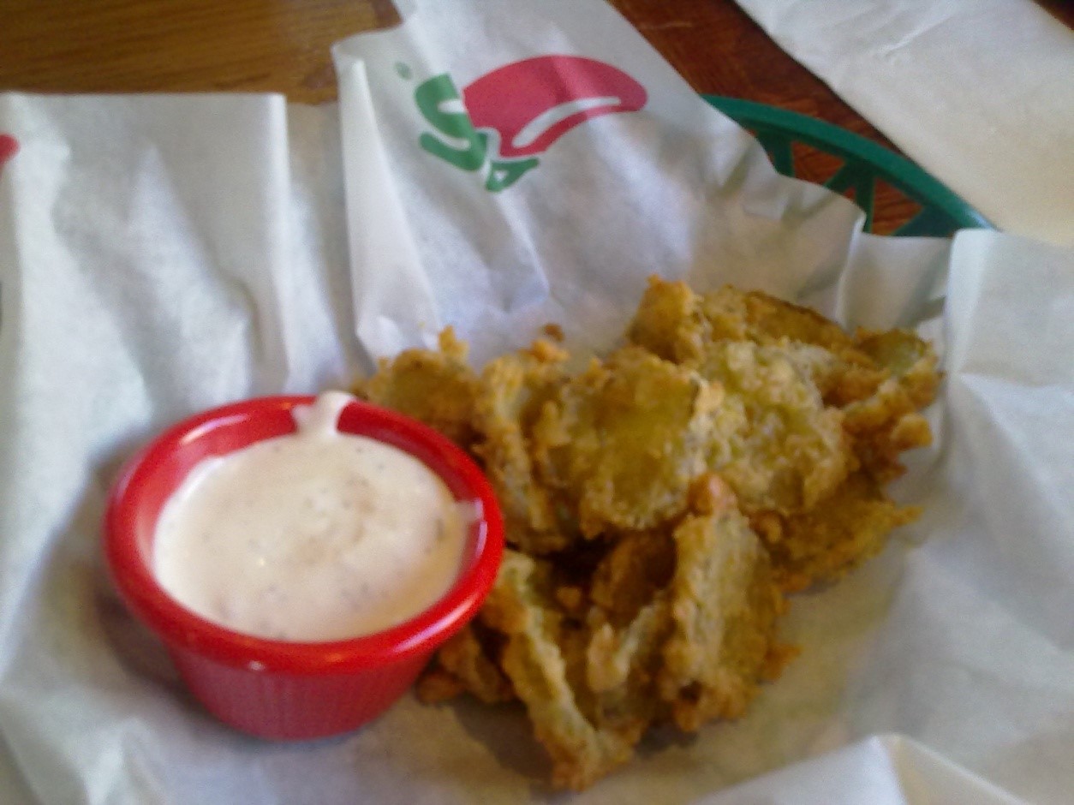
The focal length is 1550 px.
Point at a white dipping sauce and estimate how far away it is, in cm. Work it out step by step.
Position in the image: (312, 533)
Endpoints: (153, 546), (469, 524)
Size in the image = √((469 - 153)² + (546 - 524)²) = 317 px
True size ≈ 5.5 cm
Distance from the camera = focal length × true size / size in the image = 1550 × 5.5 / 317 = 26.9 cm
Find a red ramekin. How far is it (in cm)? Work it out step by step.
Position in the image: (271, 664)
Endpoints: (108, 526), (462, 626)
Size in the image = √((462 - 108)² + (626 - 526)²) = 368 px
True size ≈ 6.3 cm
Distance from the camera = focal length × true size / size in the image = 1550 × 6.3 / 368 = 26.5 cm
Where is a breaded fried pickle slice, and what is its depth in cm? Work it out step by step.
Position in the image: (550, 677)
Endpoints: (505, 555), (595, 778)
Size in the image = √((595 - 505)² + (778 - 555)²) = 240 px
True size ≈ 4.3 cm
Distance from the camera = focal length × true size / size in the image = 1550 × 4.3 / 240 = 27.8 cm
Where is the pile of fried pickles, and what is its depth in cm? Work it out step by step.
Position in the image: (666, 505)
Endpoints: (426, 699), (911, 334)
Size in the image = √((911 - 426)² + (699 - 334)²) = 607 px
True size ≈ 11.6 cm
Distance from the camera = focal length × true size / size in the image = 1550 × 11.6 / 607 = 29.6 cm
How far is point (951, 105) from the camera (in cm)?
42.2
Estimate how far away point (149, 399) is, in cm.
28.8
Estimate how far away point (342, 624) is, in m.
0.260
